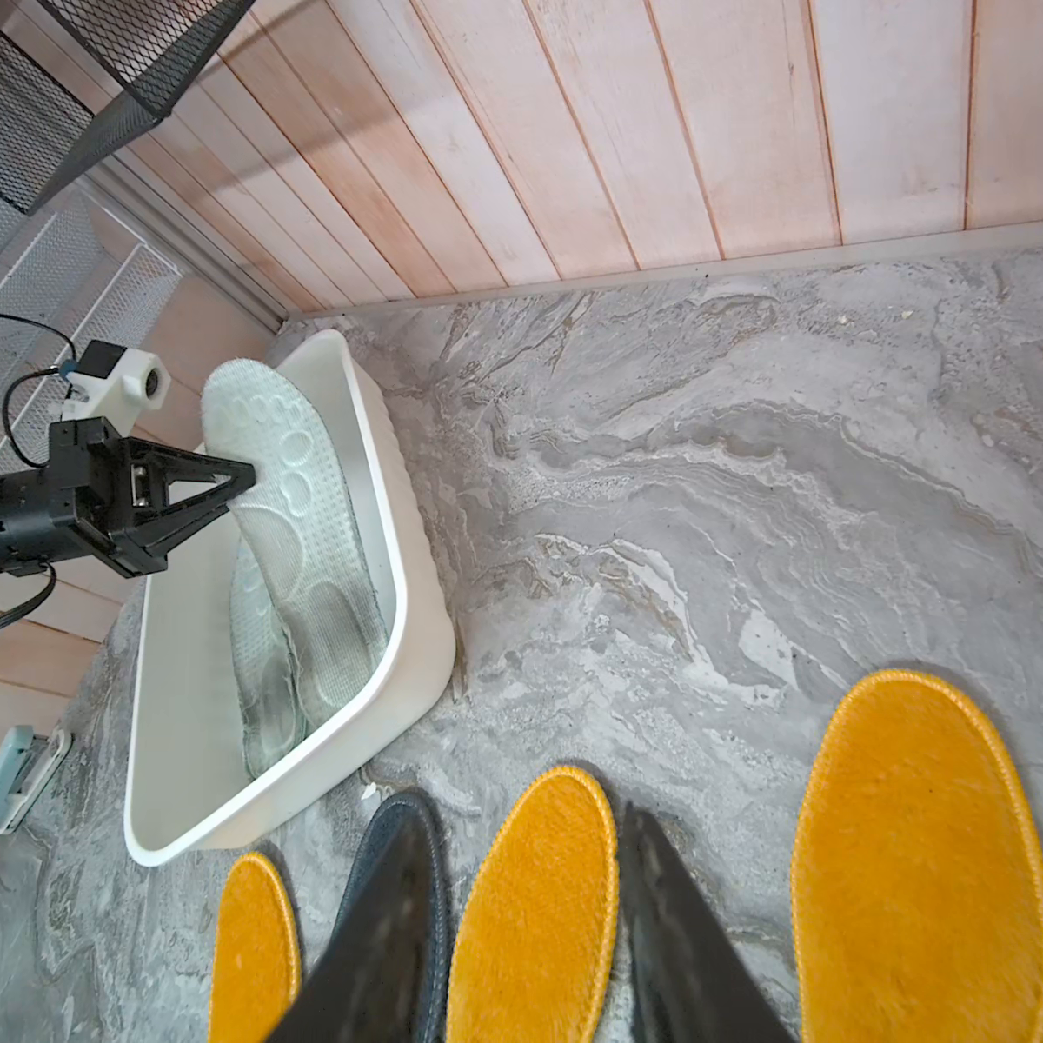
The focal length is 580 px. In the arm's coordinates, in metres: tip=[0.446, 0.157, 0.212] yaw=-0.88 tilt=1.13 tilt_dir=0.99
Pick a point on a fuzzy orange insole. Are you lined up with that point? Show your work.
Fuzzy orange insole: at (920, 885)
Going straight down, the gripper lands at: (786, 893)
Error right in the image ≈ 0.047 m
Error up in the image ≈ 0.002 m
Image right, in the arm's axes = (cos(yaw), sin(yaw)) = (cos(-0.88), sin(-0.88)) = (0.637, -0.771)
Image up, in the arm's axes = (-sin(yaw), cos(yaw)) = (0.771, 0.637)
Move = error right × image right + error up × image up = 0.047 × (0.637, -0.771) + 0.002 × (0.771, 0.637) = (0.031, -0.035) m
Goal = tip + move = (0.446, 0.157) + (0.031, -0.035) = (0.477, 0.122) m
Length of the move = √(0.031² + (-0.035)²) = 0.047 m
Lined up (within 0.02 m)? 0.047 ≥ 0.02, so no
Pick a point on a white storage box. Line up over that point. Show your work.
White storage box: at (195, 791)
Going straight down, the gripper lands at: (786, 893)
Error right in the image ≈ -0.373 m
Error up in the image ≈ 0.058 m
Image right, in the arm's axes = (cos(yaw), sin(yaw)) = (cos(-0.88), sin(-0.88)) = (0.637, -0.771)
Image up, in the arm's axes = (-sin(yaw), cos(yaw)) = (0.771, 0.637)
Move = error right × image right + error up × image up = -0.373 × (0.637, -0.771) + 0.058 × (0.771, 0.637) = (-0.193, 0.325) m
Goal = tip + move = (0.446, 0.157) + (-0.193, 0.325) = (0.253, 0.482) m
Length of the move = √((-0.193)² + 0.325²) = 0.378 m
Lined up before moving (within 0.02 m)? 0.378 ≥ 0.02, so no
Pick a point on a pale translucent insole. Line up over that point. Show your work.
Pale translucent insole: at (306, 664)
Going straight down, the gripper lands at: (786, 893)
Error right in the image ≈ -0.292 m
Error up in the image ≈ 0.131 m
Image right, in the arm's axes = (cos(yaw), sin(yaw)) = (cos(-0.88), sin(-0.88)) = (0.637, -0.771)
Image up, in the arm's axes = (-sin(yaw), cos(yaw)) = (0.771, 0.637)
Move = error right × image right + error up × image up = -0.292 × (0.637, -0.771) + 0.131 × (0.771, 0.637) = (-0.085, 0.309) m
Goal = tip + move = (0.446, 0.157) + (-0.085, 0.309) = (0.361, 0.466) m
Length of the move = √((-0.085)² + 0.309²) = 0.320 m
Lined up before moving (within 0.02 m)? 0.320 ≥ 0.02, so no
